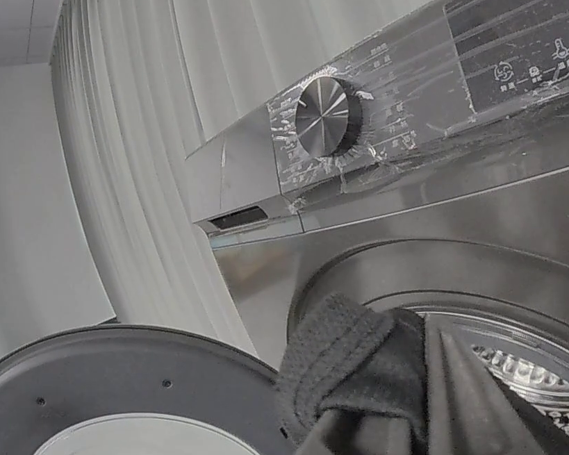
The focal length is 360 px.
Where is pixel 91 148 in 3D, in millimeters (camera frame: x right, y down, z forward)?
(-1470, -507, 2668)

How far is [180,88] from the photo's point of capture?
1291 millimetres

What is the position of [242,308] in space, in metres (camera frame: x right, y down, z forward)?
(-0.057, 0.108, 0.510)

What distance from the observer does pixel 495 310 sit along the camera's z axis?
23.4cm

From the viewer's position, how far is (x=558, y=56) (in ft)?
0.43

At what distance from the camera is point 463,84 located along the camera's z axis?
0.585ft

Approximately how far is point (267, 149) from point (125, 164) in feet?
6.34

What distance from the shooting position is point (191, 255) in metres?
1.65

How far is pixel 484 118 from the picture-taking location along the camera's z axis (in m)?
0.17

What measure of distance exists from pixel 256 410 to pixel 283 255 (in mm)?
186

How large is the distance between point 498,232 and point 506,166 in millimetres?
45

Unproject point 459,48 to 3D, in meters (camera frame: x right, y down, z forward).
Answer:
(0.099, -0.103, 0.175)

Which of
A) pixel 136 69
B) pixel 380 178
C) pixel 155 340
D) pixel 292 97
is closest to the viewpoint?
pixel 380 178

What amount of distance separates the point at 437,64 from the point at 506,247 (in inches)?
4.97

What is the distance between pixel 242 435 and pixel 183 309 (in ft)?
5.39

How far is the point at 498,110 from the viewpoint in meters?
0.16

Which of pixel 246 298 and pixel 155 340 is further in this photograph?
pixel 246 298

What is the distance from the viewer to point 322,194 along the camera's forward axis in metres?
0.30

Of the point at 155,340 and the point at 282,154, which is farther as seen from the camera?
the point at 155,340

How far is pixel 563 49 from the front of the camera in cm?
12.8

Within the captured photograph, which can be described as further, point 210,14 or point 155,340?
point 210,14

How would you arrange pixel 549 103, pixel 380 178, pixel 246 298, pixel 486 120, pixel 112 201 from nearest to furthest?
pixel 549 103 < pixel 486 120 < pixel 380 178 < pixel 246 298 < pixel 112 201

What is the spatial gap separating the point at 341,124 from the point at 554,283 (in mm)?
182
